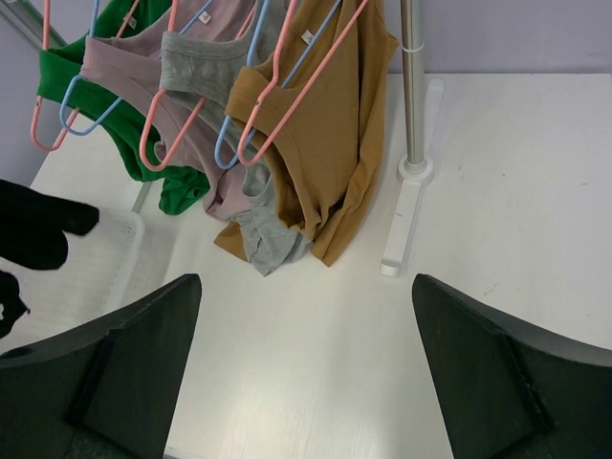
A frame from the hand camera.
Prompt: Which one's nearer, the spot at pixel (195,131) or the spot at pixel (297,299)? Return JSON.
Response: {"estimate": "spot at pixel (195,131)"}

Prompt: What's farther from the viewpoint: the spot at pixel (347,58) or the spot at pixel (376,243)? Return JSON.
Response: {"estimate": "spot at pixel (376,243)"}

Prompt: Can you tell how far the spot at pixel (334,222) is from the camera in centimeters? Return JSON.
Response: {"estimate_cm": 55.8}

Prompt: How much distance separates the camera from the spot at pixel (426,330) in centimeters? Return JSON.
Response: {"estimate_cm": 13.4}

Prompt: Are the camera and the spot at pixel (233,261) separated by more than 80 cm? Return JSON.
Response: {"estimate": false}

